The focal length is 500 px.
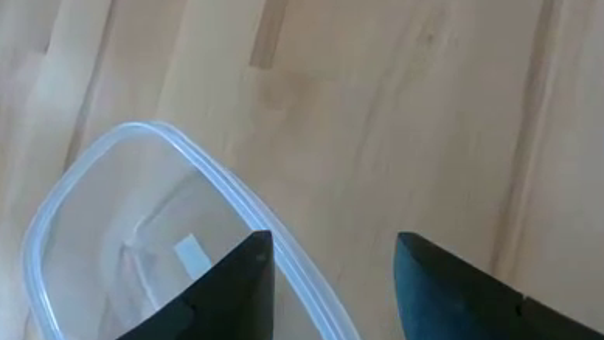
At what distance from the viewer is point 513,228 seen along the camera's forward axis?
17.6cm

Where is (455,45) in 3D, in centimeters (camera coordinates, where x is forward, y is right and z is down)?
(19.0, 5.8, -4.7)

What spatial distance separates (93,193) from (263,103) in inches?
3.94

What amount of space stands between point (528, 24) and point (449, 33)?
27 mm

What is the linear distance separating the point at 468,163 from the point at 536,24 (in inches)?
2.18

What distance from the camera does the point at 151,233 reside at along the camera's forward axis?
0.232m

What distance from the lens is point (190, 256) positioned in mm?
222

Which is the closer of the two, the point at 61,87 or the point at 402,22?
the point at 402,22

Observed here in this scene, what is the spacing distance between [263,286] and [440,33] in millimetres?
144

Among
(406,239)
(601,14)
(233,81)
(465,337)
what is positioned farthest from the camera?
(233,81)

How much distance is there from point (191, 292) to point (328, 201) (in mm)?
129

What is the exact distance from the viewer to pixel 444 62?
19.1 centimetres

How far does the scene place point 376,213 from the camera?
194 mm

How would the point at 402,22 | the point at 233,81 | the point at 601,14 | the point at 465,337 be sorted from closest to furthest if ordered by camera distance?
the point at 465,337 → the point at 601,14 → the point at 402,22 → the point at 233,81

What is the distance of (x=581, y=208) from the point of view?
169 mm

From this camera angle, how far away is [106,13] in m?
0.258

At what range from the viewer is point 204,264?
0.719 ft

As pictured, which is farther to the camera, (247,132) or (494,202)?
(247,132)

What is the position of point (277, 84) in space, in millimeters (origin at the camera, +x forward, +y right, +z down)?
(216, -11, -37)

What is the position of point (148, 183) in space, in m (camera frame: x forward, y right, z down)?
(0.235, -0.073, 0.007)

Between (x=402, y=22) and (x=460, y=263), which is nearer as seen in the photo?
(x=460, y=263)

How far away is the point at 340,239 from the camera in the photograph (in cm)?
19.8

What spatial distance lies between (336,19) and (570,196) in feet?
0.366
